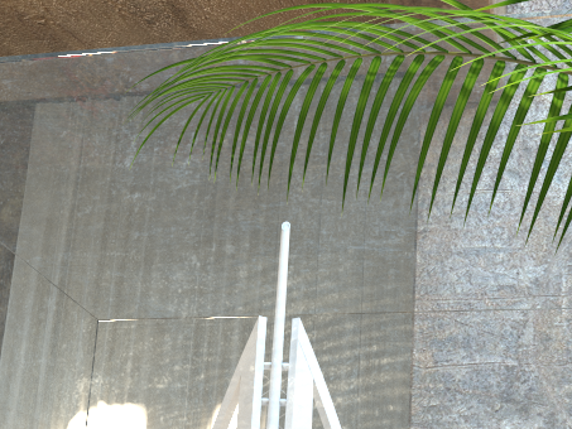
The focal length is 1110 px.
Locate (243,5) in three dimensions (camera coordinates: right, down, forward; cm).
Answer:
(-18, -86, 485)

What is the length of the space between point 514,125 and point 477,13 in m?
0.12

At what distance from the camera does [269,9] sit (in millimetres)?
4861

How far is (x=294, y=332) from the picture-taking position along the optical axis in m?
37.3

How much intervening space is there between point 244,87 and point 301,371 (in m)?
36.3

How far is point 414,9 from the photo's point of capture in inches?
18.3

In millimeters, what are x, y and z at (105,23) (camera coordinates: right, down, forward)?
(-778, -811, 5048)

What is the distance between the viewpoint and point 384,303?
6352 centimetres

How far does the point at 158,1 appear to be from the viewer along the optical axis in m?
4.87

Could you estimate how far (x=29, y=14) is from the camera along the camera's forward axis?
5.03 meters

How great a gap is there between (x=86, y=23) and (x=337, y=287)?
6026cm

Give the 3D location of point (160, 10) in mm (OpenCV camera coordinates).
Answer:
(-525, -846, 4932)

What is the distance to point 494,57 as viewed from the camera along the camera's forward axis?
0.49 metres

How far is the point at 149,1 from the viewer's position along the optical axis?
4879 millimetres

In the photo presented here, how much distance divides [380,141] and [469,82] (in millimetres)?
67

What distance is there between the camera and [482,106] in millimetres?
531
